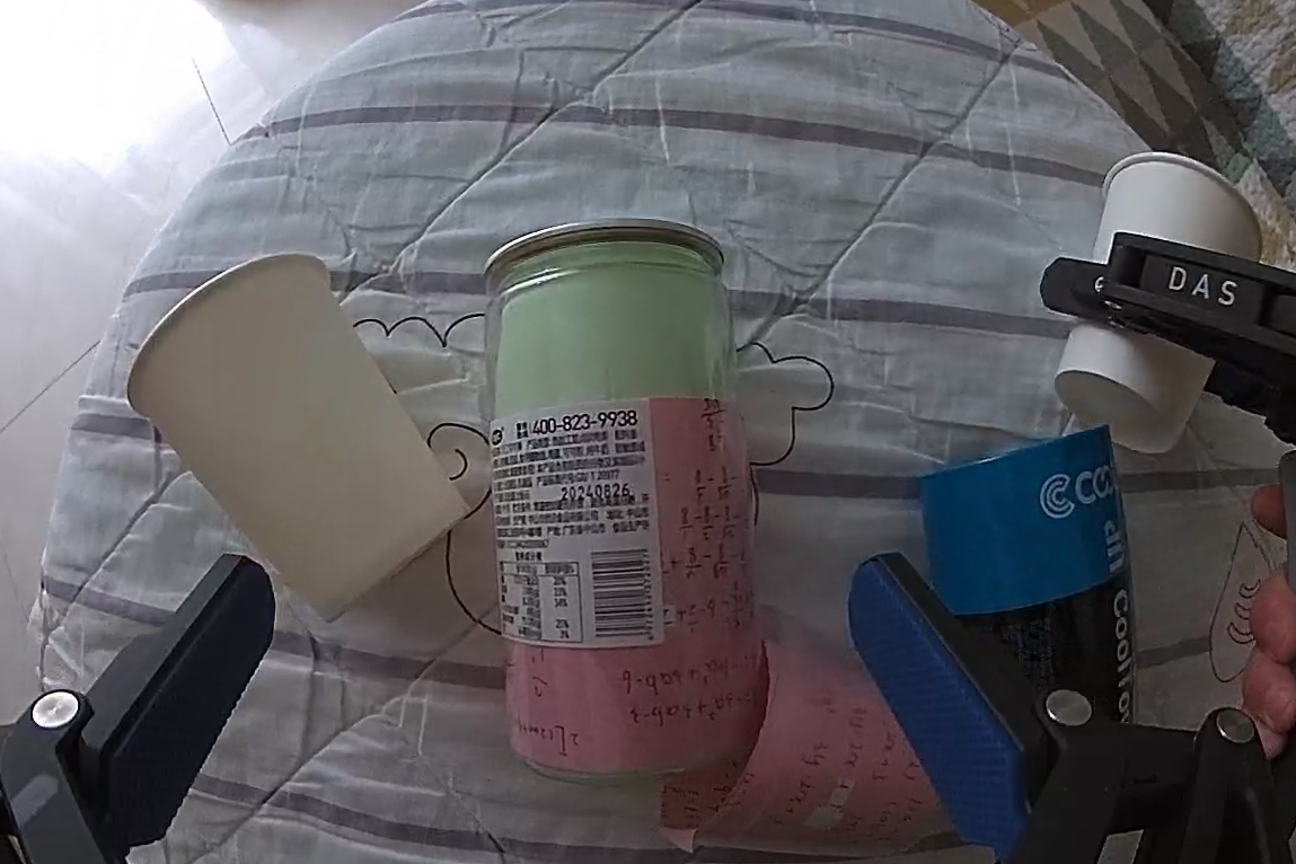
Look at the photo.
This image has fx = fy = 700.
[request] Which side of centre, left or right, is the only one the white paper cup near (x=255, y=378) is present in?
[reply] left
[request] Someone facing the camera is told to glance toward the white paper cup. With 12 o'clock straight ahead, should they glance nearer 3 o'clock or 9 o'clock?
[reply] 3 o'clock
